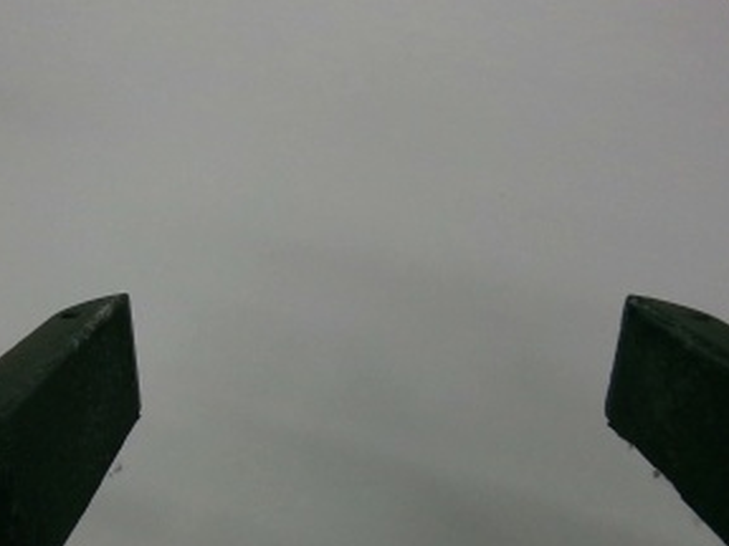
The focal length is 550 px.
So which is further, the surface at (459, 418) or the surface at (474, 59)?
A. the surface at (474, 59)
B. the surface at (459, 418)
A

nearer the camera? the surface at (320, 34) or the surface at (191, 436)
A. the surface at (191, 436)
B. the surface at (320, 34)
A

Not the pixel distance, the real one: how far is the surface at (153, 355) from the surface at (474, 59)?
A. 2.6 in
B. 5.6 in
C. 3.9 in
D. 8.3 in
D

